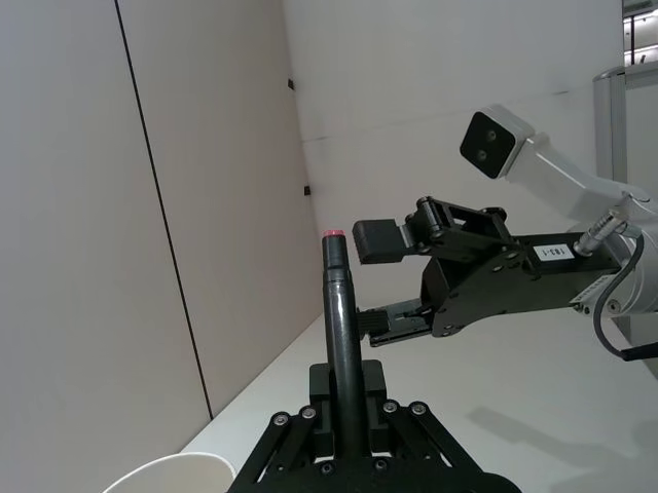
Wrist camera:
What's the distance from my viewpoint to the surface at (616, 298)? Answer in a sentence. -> I'd estimate 24.4 centimetres.
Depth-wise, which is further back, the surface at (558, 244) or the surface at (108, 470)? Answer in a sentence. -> The surface at (108, 470), it's more distant.
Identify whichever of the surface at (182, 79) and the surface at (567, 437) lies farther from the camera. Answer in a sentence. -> The surface at (182, 79) is the farther one.
